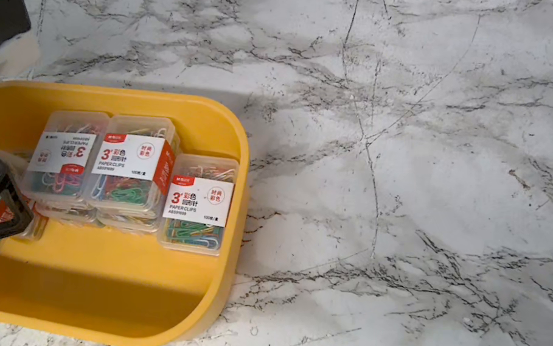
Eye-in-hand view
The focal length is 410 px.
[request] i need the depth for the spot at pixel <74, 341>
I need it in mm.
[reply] 297 mm.
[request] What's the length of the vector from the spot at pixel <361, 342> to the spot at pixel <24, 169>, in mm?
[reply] 278 mm or so.
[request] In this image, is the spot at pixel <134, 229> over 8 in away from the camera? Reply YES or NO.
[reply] YES.
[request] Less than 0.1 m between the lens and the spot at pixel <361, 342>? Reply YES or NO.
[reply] NO.
